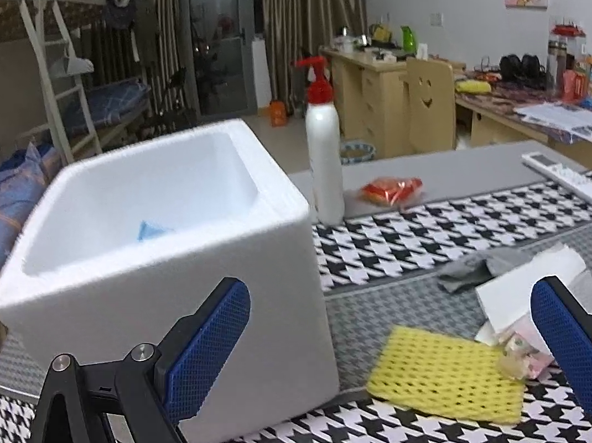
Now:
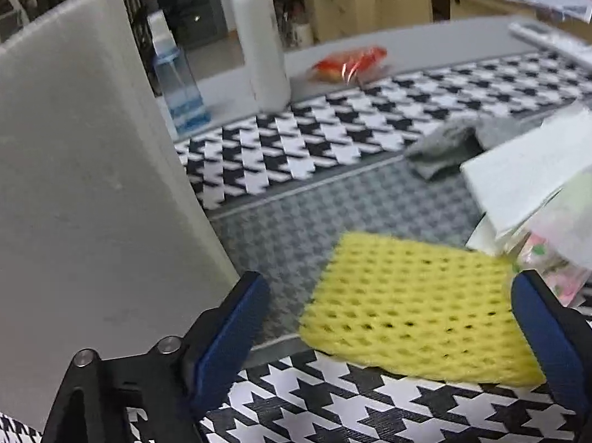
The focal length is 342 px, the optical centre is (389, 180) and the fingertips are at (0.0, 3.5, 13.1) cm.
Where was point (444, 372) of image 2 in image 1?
[456, 412]
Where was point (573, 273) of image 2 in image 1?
[542, 358]
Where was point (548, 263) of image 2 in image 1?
[525, 350]
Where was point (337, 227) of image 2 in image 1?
[387, 321]
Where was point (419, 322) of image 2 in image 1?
[442, 383]
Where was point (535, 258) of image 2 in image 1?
[516, 347]
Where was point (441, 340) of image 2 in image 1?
[455, 394]
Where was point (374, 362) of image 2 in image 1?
[414, 404]
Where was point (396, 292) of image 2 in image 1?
[428, 364]
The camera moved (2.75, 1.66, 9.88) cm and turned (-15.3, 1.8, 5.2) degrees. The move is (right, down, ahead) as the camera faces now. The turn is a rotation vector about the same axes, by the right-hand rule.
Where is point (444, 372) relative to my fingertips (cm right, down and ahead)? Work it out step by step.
In image 1: (456, 412)
Lens distortion: too large to triangulate
Estimated depth ≈ 12.6 cm
Right of the camera ≈ 2.3 cm
Down from the camera ≈ 8.0 cm
Offset = (right, down, depth) - fingertips = (2.3, 8.0, 12.6) - (0.0, 3.5, 13.1) = (2.3, 4.5, -0.5) cm
Between the fingers? no
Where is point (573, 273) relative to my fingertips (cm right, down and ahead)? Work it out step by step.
In image 1: (542, 358)
Lens distortion: too large to triangulate
Estimated depth ≈ 13.5 cm
Right of the camera ≈ 8.3 cm
Down from the camera ≈ 4.2 cm
Offset = (right, down, depth) - fingertips = (8.3, 4.2, 13.5) - (0.0, 3.5, 13.1) = (8.3, 0.7, 0.4) cm
Between the fingers? no
